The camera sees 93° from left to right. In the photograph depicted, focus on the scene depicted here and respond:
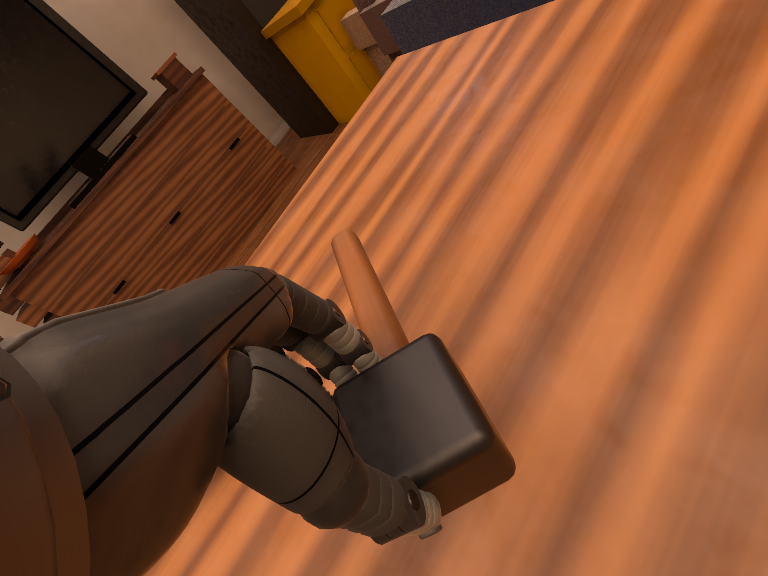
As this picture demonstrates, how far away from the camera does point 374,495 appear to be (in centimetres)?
9.3

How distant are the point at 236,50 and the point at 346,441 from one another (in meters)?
3.202

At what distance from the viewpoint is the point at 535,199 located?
0.983 feet

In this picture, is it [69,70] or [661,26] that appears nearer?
[661,26]

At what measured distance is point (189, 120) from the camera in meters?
2.343

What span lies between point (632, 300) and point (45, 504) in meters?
0.256

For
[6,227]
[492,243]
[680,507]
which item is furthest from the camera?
[6,227]

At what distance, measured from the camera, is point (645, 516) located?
16.6 centimetres

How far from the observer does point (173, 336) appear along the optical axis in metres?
0.063

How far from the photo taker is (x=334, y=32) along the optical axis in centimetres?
219.4

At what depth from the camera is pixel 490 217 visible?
1.044 ft

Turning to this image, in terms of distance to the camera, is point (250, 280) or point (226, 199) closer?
point (250, 280)

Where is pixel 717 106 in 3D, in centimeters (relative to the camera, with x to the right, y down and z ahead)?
(22.8, -12.4, 25.0)

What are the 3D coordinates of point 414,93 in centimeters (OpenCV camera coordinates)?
(4.5, -28.6, 53.6)

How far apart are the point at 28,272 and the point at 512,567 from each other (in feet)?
8.926

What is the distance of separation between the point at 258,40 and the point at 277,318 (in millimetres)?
2903

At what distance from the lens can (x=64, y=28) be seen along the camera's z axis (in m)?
2.043

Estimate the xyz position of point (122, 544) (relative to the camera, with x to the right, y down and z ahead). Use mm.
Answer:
(-33, 33, 47)

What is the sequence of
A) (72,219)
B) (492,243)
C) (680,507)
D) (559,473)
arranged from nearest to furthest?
(680,507), (559,473), (492,243), (72,219)

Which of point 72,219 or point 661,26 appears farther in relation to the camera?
point 72,219

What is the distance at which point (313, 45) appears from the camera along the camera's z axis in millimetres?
2252

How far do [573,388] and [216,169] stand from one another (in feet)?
9.062

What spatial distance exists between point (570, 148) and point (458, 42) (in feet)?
1.125
